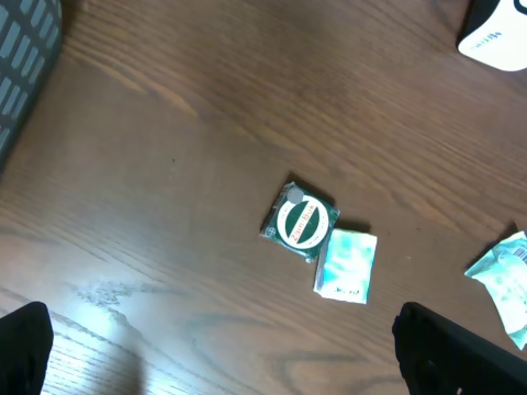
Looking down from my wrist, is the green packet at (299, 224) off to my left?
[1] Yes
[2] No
2
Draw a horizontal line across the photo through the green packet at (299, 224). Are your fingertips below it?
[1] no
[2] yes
2
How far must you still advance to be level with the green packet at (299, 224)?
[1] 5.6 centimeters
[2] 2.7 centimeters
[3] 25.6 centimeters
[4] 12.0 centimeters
3
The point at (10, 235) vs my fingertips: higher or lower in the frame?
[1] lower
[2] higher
2
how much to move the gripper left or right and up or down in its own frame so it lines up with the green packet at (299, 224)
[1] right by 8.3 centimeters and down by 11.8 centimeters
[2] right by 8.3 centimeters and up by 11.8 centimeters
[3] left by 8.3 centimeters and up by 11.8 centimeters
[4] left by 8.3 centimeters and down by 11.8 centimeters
1
